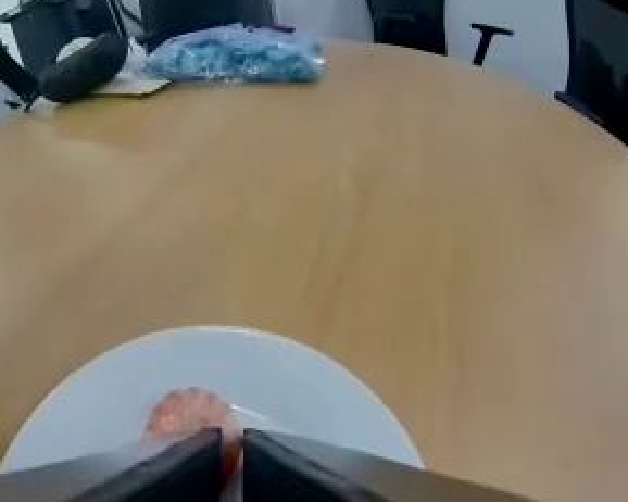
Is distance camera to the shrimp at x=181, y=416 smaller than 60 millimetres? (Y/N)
N

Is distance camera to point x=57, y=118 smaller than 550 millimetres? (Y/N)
Y

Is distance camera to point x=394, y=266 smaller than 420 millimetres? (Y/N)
Y

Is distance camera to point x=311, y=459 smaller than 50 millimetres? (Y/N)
N

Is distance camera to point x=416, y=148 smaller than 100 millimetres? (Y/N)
N

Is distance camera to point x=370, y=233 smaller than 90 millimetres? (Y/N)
N

